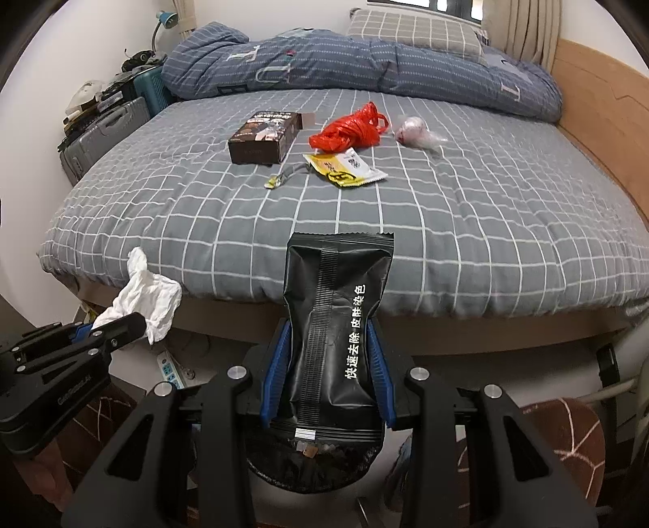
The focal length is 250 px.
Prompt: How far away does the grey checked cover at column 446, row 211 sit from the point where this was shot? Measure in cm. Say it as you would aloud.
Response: Twenty-nine centimetres

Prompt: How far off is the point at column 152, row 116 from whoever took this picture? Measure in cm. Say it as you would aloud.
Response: Eighty-two centimetres

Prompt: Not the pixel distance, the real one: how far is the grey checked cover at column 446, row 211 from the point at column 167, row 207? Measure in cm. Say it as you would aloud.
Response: Thirty-nine centimetres

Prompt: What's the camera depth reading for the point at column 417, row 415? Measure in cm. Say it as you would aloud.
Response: Six centimetres

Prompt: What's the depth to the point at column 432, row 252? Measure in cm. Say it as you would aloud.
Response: Twenty-six centimetres

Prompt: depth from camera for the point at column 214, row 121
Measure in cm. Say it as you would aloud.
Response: Fifty-nine centimetres

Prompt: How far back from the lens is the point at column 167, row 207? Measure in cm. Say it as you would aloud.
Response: Thirty-one centimetres

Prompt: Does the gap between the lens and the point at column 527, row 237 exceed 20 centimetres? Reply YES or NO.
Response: YES

